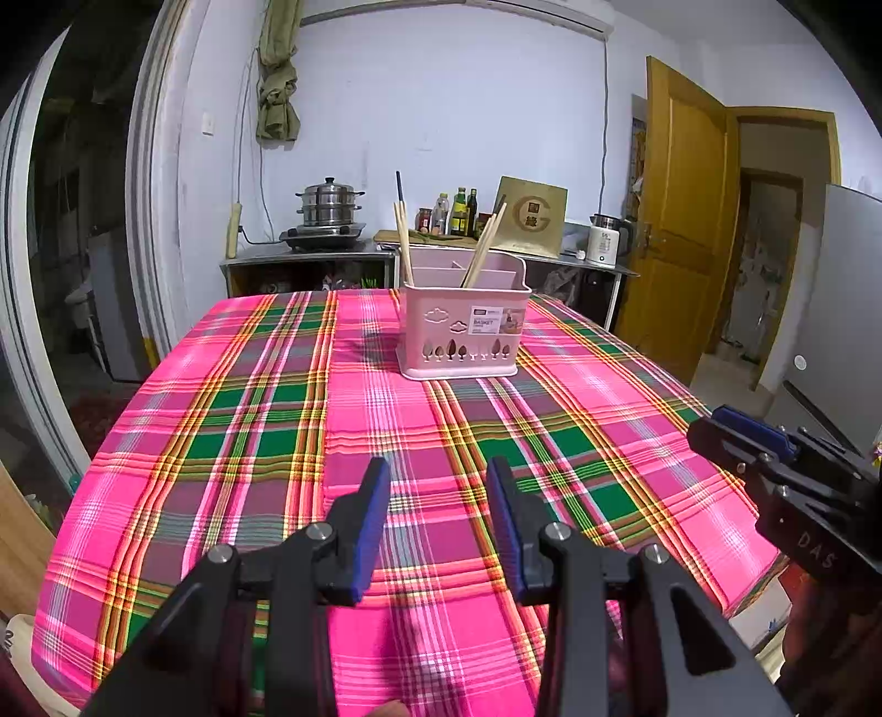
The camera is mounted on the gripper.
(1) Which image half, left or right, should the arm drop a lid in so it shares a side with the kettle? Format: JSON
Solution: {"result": "right"}
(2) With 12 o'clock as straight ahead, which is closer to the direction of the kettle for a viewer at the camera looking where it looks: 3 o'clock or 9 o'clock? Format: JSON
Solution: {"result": "3 o'clock"}
